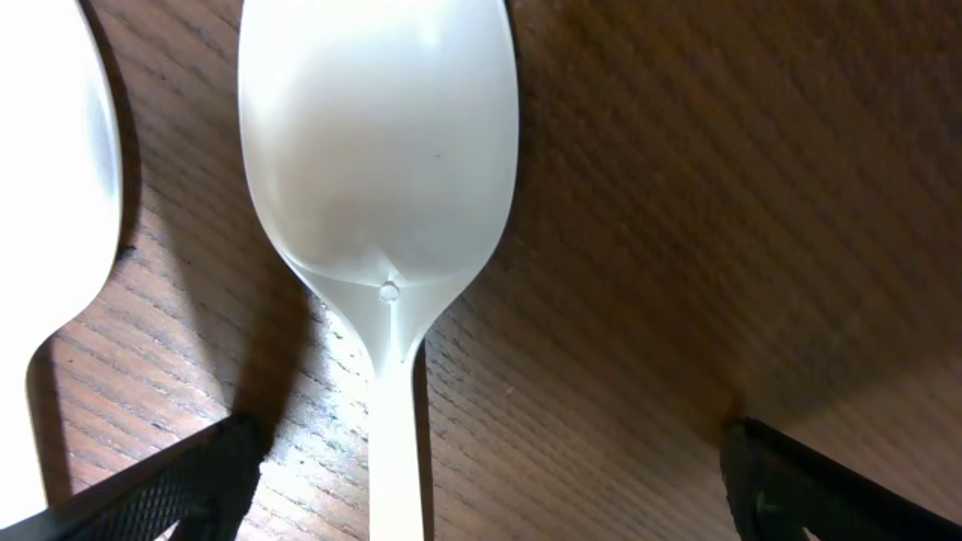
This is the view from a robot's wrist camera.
**displacement to the white spoon at (379, 83), fingertip origin, gripper axes
Measure in millimetres. Use a full sentence.**
Relative to the gripper's fingertips, the white spoon at (379, 83) is positioned 13 mm to the left, 66 mm up and 0 mm back.

